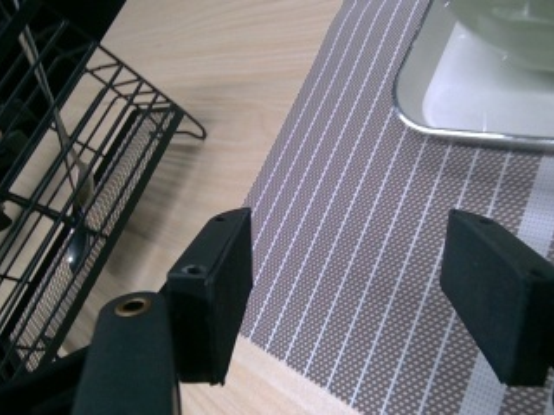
nearer the camera? the surface at (296, 121) or the plate at (551, 111)
Answer in a sentence.
Of the two, the surface at (296, 121) and the plate at (551, 111), the one nearest the camera is the plate at (551, 111).
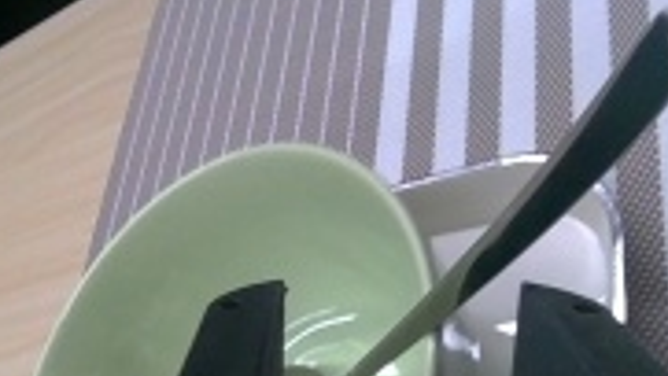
nearer the camera? the white square plate at (577, 256) or the spoon at (500, 241)
Answer in a sentence.
Of the two, the white square plate at (577, 256) and the spoon at (500, 241), the one nearest the camera is the spoon.
